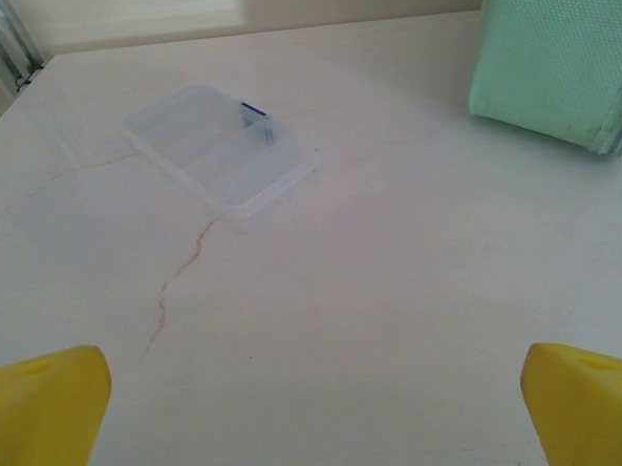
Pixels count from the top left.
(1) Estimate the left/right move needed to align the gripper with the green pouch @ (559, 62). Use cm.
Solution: It comes to 11.3 centimeters to the right.
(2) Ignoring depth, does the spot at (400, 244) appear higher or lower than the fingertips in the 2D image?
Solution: The spot at (400, 244) is higher in the 2D image.
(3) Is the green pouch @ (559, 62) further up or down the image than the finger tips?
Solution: The green pouch @ (559, 62) is further up in the image.
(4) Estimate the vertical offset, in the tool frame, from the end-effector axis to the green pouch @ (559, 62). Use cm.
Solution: Around 5.3 centimeters up, I think.
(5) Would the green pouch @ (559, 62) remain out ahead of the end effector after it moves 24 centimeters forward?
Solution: no
